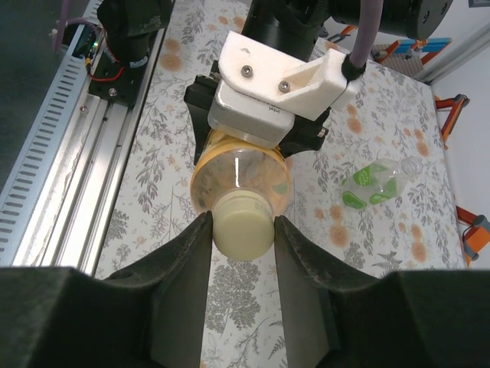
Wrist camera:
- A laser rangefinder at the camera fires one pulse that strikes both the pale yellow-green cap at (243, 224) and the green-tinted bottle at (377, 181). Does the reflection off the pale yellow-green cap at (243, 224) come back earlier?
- Yes.
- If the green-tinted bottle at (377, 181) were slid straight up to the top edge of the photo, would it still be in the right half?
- Yes.
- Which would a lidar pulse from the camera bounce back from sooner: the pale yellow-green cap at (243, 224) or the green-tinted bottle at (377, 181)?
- The pale yellow-green cap.
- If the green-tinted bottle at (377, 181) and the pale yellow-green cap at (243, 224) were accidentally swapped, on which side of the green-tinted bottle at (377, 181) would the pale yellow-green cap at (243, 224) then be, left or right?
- Right.
